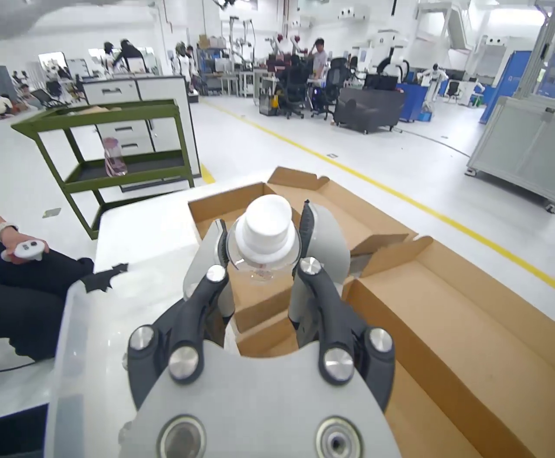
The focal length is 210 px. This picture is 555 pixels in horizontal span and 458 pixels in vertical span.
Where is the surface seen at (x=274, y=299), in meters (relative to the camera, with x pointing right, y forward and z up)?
(0.005, 0.317, -0.121)

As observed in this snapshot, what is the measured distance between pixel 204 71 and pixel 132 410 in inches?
250.42

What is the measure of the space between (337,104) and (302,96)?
69.0 centimetres

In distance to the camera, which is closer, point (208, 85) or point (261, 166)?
point (261, 166)

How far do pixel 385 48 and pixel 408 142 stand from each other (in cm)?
132.0

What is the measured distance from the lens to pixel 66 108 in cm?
104.2

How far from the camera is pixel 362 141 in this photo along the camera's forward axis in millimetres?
2890

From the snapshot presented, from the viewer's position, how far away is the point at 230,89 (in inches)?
208.37

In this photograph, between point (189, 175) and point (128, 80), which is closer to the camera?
point (189, 175)

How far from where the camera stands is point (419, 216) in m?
1.524

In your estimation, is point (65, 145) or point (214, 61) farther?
point (214, 61)

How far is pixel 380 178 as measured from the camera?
1.993m

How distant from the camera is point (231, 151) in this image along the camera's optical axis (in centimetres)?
250.9

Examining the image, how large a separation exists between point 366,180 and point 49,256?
7.005 feet

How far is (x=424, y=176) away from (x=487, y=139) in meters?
0.635

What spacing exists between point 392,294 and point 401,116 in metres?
4.581

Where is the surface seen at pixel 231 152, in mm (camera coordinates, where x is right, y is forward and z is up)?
(-472, 2487, 824)

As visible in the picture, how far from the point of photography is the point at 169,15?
4.786 metres

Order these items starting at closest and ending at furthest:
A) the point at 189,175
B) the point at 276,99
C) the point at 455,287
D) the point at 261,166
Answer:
the point at 455,287 → the point at 189,175 → the point at 261,166 → the point at 276,99

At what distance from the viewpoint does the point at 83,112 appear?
0.898 metres

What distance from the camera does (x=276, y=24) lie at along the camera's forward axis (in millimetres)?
5251

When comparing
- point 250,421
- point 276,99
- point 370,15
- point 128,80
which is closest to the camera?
point 250,421

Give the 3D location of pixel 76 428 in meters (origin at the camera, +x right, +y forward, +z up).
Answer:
(-0.232, 0.214, -0.250)
